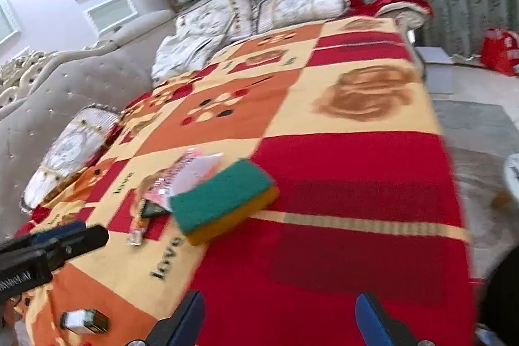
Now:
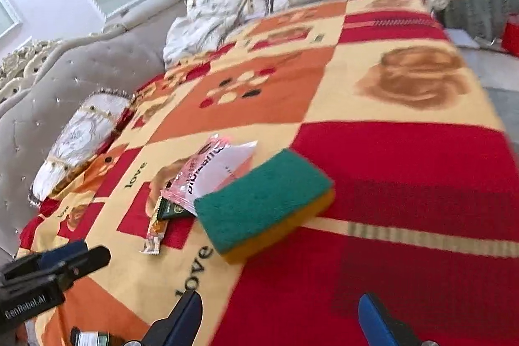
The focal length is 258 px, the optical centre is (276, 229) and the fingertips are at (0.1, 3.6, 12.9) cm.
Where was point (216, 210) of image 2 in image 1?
[184, 204]
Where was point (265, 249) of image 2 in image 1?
[223, 234]
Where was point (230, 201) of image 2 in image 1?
[195, 197]
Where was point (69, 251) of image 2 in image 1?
[63, 229]
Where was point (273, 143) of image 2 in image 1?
[235, 154]
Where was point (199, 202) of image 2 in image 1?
[173, 200]
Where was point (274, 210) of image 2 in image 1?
[228, 202]
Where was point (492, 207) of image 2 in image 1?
[417, 196]
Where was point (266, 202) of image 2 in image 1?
[222, 197]
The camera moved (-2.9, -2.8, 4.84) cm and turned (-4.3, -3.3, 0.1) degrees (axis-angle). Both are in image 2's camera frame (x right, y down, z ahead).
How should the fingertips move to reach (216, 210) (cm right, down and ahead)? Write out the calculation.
In image 1: (184, 204)
Lens distortion: small
Corrected for the turn = (184, 204) rotated by (4.3, 3.3, -0.1) degrees = (200, 185)
Shift in y = 185 - 210 = -25 px
Pixels from centre = 185 - 229 = -44 px
Depth = (focal length × move down - pixels from centre × move ahead) / shift = (258 × (-2.8) - (-44) × 4.84) / (-25) = (-722.4 - (-212.96)) / (-25) = -509.44 / (-25) = 20.4 cm
Right of the camera = (x - centre x) × depth / focal length = (216 - 276) × 20.4 / 258 = -4.7 cm
Down from the camera = (y - centre y) × depth / focal length = (210 - 229) × 20.4 / 258 = -1.5 cm
Offset = (right, down, depth) - fingertips = (-4.7, -1.5, 20.4) - (0.1, 3.6, 12.9) = (-4.8, -5.1, 7.5) cm
Would the fingertips close on that exact spot? no
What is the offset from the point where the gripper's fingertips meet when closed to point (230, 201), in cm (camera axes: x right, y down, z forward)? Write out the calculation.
In image 1: (195, 197)
Lens distortion: small
Corrected for the turn = (195, 197) rotated by (4.3, 3.3, -0.1) degrees = (210, 178)
Shift in y = 178 - 201 = -23 px
Pixels from centre = 178 - 229 = -51 px
Depth = (focal length × move down - pixels from centre × move ahead) / shift = (258 × (-2.8) - (-51) × 4.84) / (-23) = (-722.4 - (-246.84)) / (-23) = -475.56 / (-23) = 20.7 cm
Right of the camera = (x - centre x) × depth / focal length = (230 - 276) × 20.7 / 258 = -3.7 cm
Down from the camera = (y - centre y) × depth / focal length = (201 - 229) × 20.7 / 258 = -2.2 cm
Offset = (right, down, depth) - fingertips = (-3.7, -2.2, 20.7) - (0.1, 3.6, 12.9) = (-3.8, -5.8, 7.8) cm
Would the fingertips close on that exact spot? no
